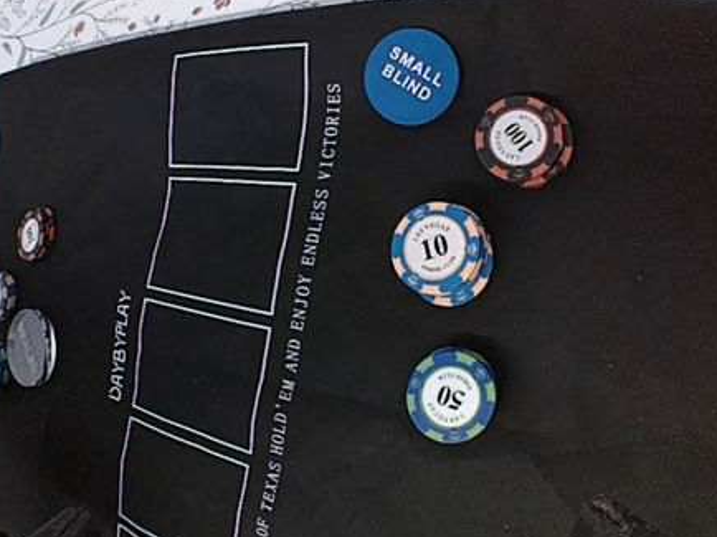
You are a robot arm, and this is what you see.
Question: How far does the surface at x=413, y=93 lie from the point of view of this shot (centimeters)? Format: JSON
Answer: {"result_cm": 26.3}

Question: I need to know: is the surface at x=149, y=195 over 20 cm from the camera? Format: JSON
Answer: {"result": true}

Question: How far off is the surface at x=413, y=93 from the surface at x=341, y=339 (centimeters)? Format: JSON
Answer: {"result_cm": 12.4}

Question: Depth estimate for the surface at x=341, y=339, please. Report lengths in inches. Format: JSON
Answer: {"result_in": 10.7}

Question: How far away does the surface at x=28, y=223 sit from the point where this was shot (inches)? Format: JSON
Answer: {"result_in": 15.4}

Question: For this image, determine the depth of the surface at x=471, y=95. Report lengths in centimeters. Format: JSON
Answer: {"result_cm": 25.6}

